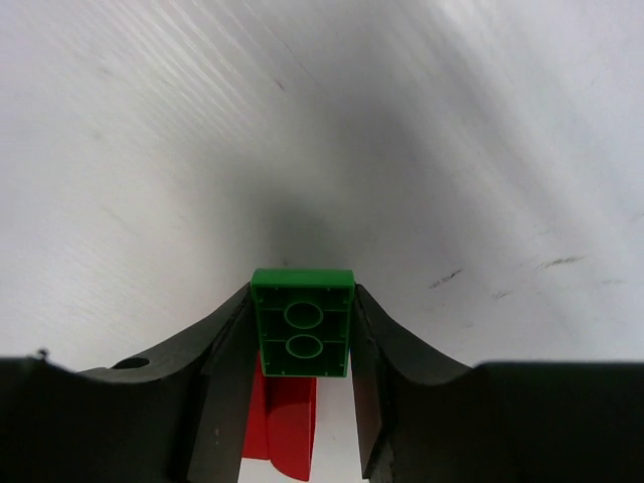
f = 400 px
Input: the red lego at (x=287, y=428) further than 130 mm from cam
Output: Yes
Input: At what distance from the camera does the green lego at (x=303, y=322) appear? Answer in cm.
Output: 13.3 cm
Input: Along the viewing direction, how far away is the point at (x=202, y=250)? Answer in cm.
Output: 16.1 cm
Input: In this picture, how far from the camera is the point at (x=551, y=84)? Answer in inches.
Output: 4.6 in
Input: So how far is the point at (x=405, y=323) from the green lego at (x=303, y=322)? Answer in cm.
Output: 6.1 cm
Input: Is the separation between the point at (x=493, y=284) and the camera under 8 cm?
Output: No
